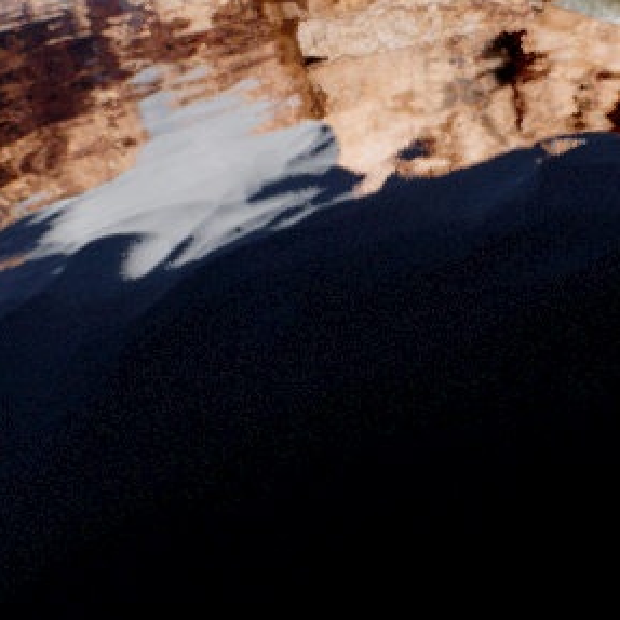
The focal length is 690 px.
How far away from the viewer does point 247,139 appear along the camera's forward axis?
26422mm

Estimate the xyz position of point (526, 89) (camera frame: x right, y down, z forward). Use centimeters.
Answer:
(813, -829, 2426)

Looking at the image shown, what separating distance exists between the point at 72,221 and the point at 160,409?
11.4m

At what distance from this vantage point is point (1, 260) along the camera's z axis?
72.3 feet

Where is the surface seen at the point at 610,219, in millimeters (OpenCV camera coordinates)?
(7194, -2150, 15612)

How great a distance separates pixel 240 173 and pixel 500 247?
10759 mm

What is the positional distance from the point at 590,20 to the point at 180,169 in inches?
824

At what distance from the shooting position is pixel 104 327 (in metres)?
17.3

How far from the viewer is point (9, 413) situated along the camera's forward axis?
1542 centimetres

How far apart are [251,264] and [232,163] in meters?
7.78

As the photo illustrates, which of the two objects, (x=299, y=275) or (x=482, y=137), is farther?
(x=482, y=137)

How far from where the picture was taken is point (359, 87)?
95.6 ft

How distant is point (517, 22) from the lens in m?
32.9

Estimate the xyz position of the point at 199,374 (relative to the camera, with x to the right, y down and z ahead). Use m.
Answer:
(-2.11, 1.17, 14.83)

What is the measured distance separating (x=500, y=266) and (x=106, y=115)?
24.9 meters

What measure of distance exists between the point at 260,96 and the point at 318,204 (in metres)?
13.3

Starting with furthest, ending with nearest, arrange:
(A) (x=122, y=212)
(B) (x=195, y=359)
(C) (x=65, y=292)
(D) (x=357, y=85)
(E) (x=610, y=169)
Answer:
1. (D) (x=357, y=85)
2. (A) (x=122, y=212)
3. (C) (x=65, y=292)
4. (E) (x=610, y=169)
5. (B) (x=195, y=359)

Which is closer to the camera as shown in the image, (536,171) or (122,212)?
(536,171)

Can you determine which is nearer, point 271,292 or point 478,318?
point 478,318

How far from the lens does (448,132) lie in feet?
73.7

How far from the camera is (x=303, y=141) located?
2479 cm

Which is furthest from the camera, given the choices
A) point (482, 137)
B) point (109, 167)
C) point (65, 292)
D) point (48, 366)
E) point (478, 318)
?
point (109, 167)

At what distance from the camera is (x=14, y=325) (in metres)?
18.4
